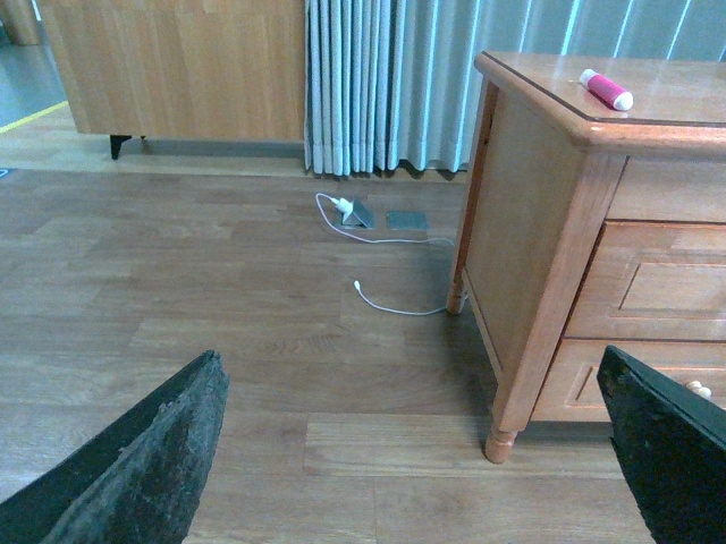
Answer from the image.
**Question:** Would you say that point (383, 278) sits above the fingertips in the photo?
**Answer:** Yes.

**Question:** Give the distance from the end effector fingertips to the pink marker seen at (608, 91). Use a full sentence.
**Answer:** The separation between the fingertips and the pink marker seen at (608, 91) measures 0.434 m.

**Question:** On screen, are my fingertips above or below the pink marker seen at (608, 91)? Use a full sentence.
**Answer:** The fingertips appear below the pink marker seen at (608, 91) in the photo.

